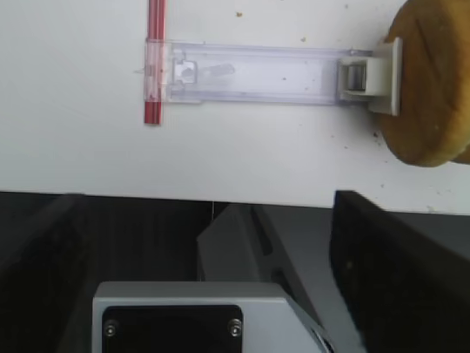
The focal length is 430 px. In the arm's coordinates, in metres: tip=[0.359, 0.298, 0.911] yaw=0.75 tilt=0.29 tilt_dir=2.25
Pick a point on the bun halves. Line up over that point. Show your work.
Bun halves: pixel (436, 78)
Spot straight below the gripper: (201, 146)
Error right in the image ≈ 0.105 m
Error up in the image ≈ 0.041 m
Image right, in the arm's axes = (cos(yaw), sin(yaw)) = (cos(0.75), sin(0.75)) = (0.732, 0.682)
Image up, in the arm's axes = (-sin(yaw), cos(yaw)) = (-0.682, 0.732)
Move = error right × image right + error up × image up = 0.105 × (0.732, 0.682) + 0.041 × (-0.682, 0.732) = (0.049, 0.102) m
Goal = tip + move = (0.359, 0.298) + (0.049, 0.102) = (0.408, 0.400) m
Distance to move = √(0.049² + 0.102²) = 0.113 m
Lined up before the move (within 0.02 m)? 0.113 ≥ 0.02, so no
